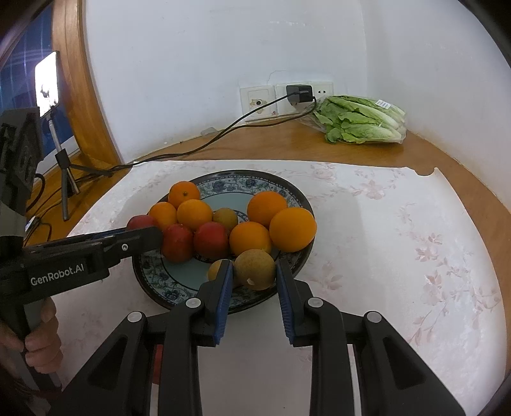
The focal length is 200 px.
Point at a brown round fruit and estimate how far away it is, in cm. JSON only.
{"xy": [254, 266], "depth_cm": 11.4}
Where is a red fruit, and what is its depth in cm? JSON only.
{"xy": [178, 237], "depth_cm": 15.4}
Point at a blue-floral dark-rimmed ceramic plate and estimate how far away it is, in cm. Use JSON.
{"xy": [169, 283], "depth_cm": 14.8}
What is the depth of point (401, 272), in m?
0.13
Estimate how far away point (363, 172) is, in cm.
24.2
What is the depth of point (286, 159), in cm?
29.9
